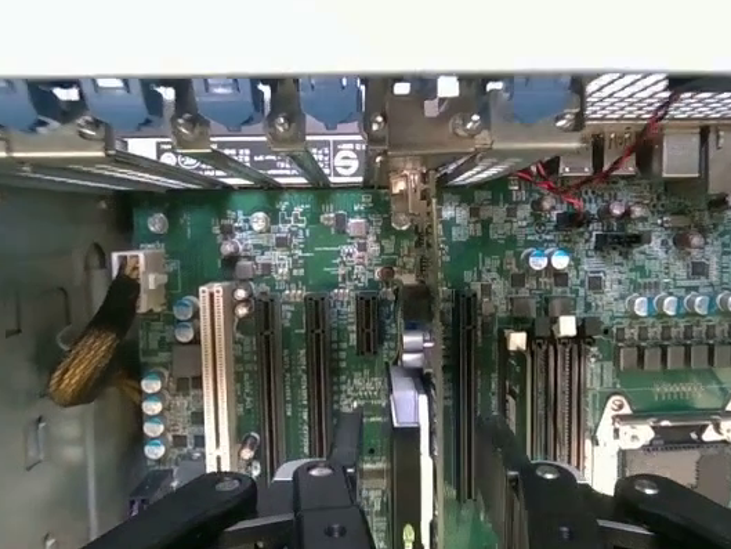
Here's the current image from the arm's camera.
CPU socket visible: Y
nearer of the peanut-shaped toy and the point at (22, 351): peanut-shaped toy not found
